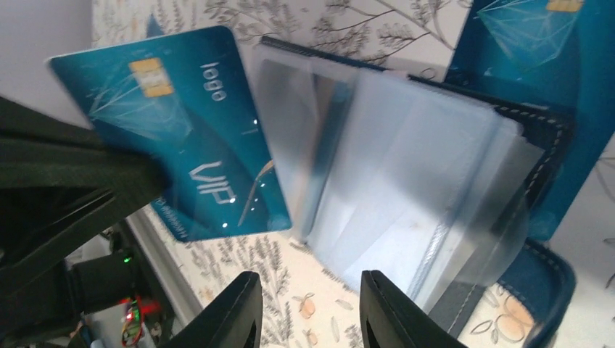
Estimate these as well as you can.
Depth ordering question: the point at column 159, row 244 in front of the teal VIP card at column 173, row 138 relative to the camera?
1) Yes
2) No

2

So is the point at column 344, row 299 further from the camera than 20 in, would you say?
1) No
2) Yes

1

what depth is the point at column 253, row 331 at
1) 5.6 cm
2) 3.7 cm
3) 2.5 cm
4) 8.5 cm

4

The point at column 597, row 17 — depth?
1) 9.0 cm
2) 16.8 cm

1

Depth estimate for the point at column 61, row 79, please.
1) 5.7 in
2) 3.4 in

2

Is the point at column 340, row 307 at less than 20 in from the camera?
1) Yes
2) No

1

